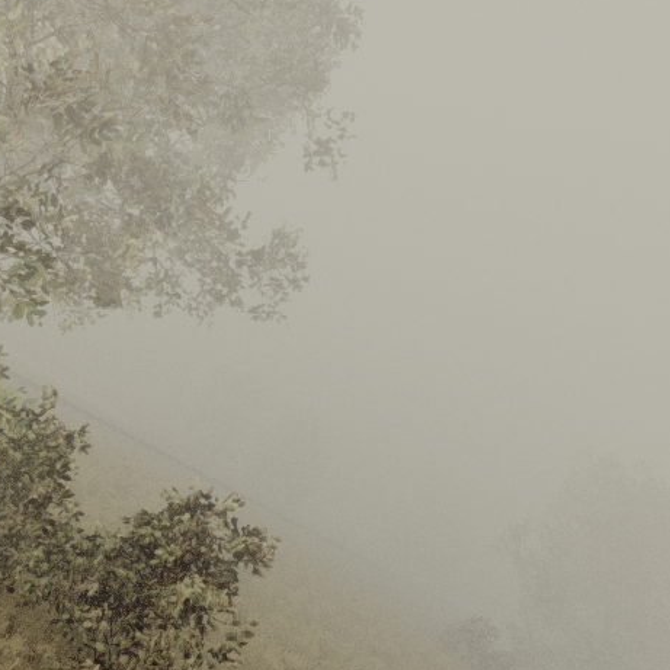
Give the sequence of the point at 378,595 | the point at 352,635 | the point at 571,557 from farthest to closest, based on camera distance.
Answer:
the point at 378,595
the point at 571,557
the point at 352,635

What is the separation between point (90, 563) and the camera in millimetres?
8613

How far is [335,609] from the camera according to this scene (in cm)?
2325

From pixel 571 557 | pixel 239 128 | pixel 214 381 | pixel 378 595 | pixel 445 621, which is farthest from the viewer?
pixel 214 381

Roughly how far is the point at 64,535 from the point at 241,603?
339 inches

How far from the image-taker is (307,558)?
110 ft

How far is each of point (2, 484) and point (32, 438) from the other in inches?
63.1

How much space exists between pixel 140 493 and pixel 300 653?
11180 mm

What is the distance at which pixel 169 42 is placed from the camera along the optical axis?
7745 millimetres

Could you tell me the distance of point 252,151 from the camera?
694 inches

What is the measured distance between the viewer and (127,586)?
8059 mm

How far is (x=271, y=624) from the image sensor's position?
16168 millimetres

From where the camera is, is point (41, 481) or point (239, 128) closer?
point (41, 481)

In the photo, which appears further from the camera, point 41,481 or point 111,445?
point 111,445

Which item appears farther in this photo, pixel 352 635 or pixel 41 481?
pixel 352 635

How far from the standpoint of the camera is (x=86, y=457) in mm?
23012

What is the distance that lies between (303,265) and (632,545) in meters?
30.6

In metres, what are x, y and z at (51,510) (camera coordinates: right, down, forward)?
(-8.37, 5.10, 13.53)

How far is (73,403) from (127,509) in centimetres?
2426
